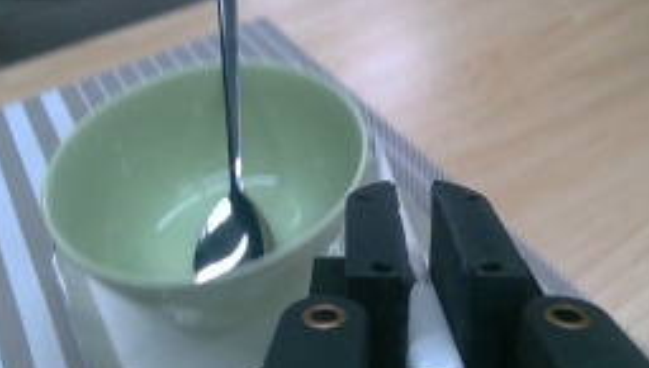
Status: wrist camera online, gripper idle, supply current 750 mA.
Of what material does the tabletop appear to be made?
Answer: The tabletop appears to be made of wood or a wood-effect material.
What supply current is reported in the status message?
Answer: 750 mA
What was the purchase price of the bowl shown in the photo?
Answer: The price of the bowl cannot be determined from the photo.
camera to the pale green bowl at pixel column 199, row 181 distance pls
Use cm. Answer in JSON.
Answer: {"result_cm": 26.7}
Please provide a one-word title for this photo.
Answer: Tableware
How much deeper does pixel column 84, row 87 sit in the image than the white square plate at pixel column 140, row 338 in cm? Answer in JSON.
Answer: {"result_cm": 13.8}
